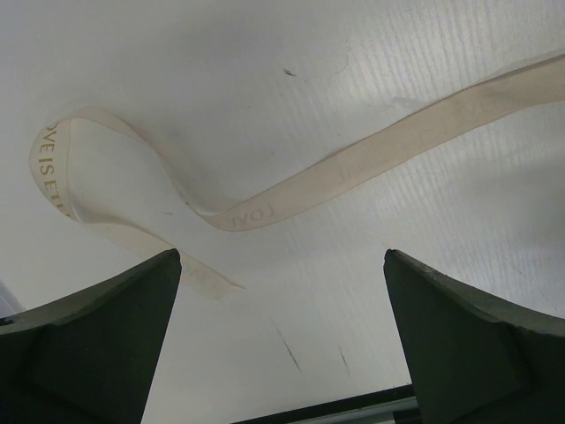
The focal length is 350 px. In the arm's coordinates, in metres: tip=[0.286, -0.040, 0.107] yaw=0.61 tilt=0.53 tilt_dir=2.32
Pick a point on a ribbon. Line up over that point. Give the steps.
Ribbon: pixel (265, 212)
Going straight down, the gripper lands at: (293, 193)
Gap right in the image ≈ -0.019 m
Gap up in the image ≈ -0.015 m
Image right, in the arm's axes = (cos(yaw), sin(yaw)) = (cos(0.61), sin(0.61)) = (0.820, 0.573)
Image up, in the arm's axes = (-sin(yaw), cos(yaw)) = (-0.573, 0.820)
Move = gap right × image right + gap up × image up = -0.019 × (0.820, 0.573) + (-0.015) × (-0.573, 0.820) = (-0.007, -0.023) m
Goal = tip + move = (0.286, -0.040) + (-0.007, -0.023) = (0.279, -0.063) m
Length of the move = √((-0.007)² + (-0.023)²) = 0.024 m
Lined up to begin with (within 0.02 m)? 0.024 ≥ 0.02, so no
